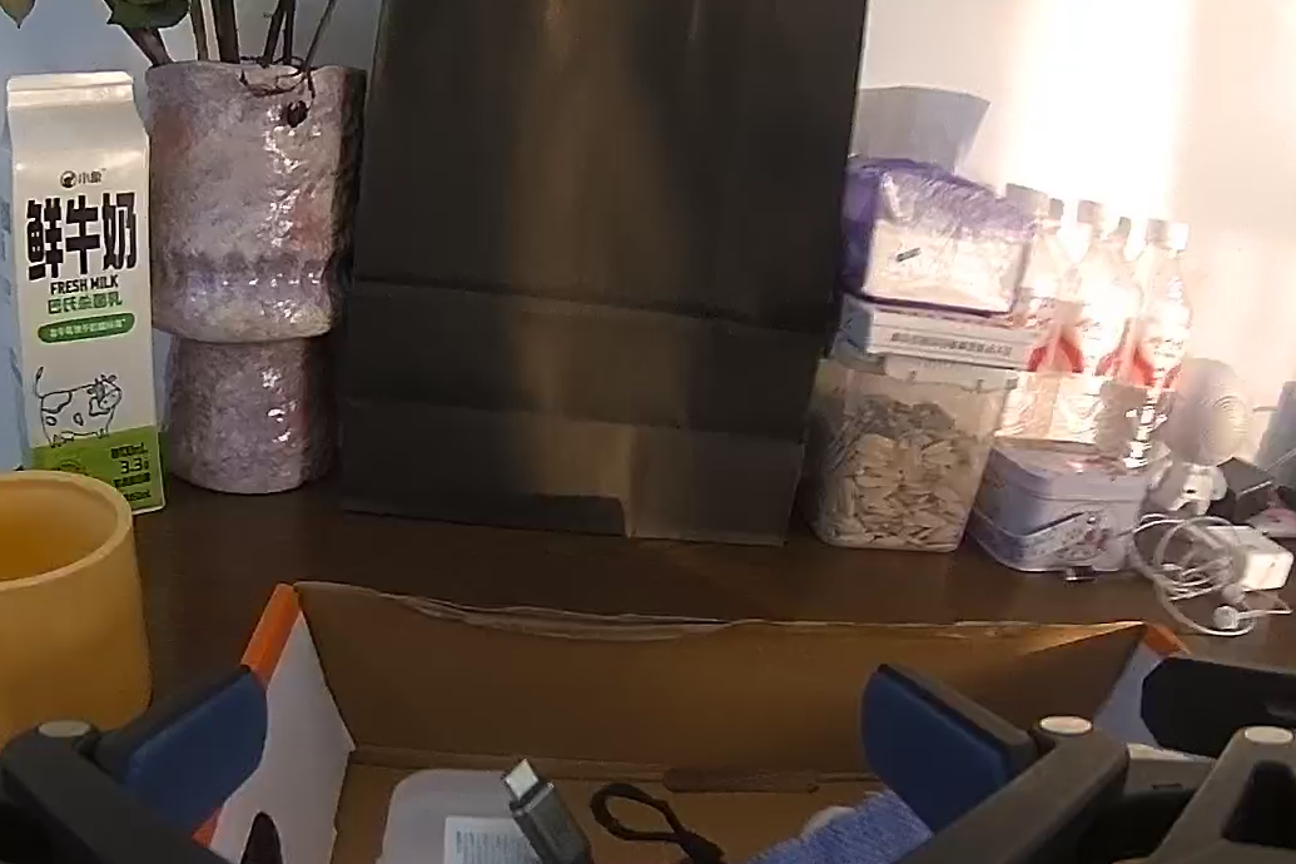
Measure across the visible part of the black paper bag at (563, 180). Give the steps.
True size ≈ 25.1 cm
Edges: (364, 160), (838, 209)
Apparent size = √((838 - 364)² + (209 - 160)²) = 477 px
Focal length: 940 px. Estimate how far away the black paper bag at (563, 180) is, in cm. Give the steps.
Depth = focal length × true size / apparent size = 940 × 25.1 / 477 = 49.5 cm
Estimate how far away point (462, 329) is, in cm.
49.8
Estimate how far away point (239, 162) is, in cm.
44.6
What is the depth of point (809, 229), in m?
0.475
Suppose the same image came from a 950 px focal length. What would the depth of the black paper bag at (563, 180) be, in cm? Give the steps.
Depth = focal length × true size / apparent size = 950 × 25.1 / 477 = 50.0 cm
